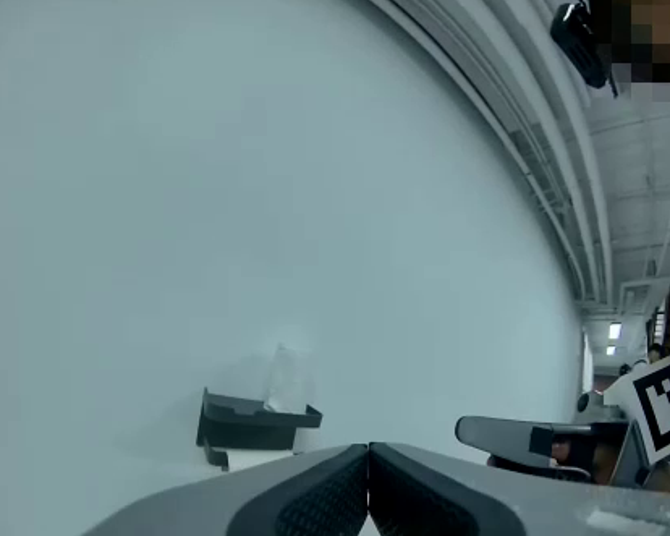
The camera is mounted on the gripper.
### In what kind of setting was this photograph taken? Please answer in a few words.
Indoors, beside a plain wall

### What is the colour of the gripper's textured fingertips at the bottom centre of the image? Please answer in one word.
Black

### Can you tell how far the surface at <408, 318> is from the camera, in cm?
62.6

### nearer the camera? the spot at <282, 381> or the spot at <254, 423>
spot at <254, 423>

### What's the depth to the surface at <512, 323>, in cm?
103.0

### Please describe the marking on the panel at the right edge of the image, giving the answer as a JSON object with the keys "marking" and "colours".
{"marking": "square fiducial-style pattern", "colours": ["black", "white"]}

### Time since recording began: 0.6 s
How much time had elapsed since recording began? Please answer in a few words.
0.6 seconds

